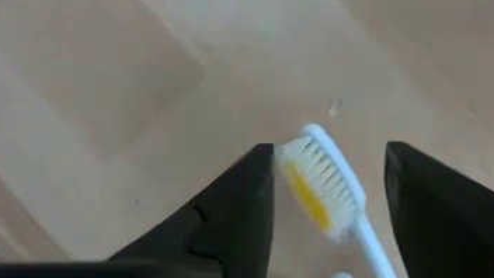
Question: Within 4 cm, is the end effector aimed at the orange-and-white toothbrush at 331,208? (Y/N)
Answer: Y

Question: How much does the wrist need to advance for the fingertips to be even with the orange-and-white toothbrush at 331,208? Answer in a sentence.
Answer: Depth-wise, along the approach, the orange-and-white toothbrush at 331,208 lies in front of the fingers by 2 cm.

